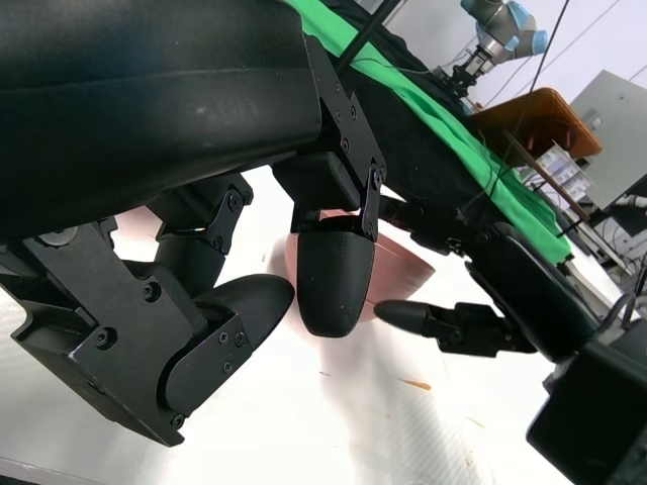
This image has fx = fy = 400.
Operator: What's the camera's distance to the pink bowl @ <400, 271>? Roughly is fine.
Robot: 12 in
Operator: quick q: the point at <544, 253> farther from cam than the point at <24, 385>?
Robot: yes
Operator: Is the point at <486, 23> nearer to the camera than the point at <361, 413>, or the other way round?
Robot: the point at <361, 413>
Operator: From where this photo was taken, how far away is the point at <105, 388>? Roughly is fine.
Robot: 3 in
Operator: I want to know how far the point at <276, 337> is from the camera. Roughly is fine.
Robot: 12 in
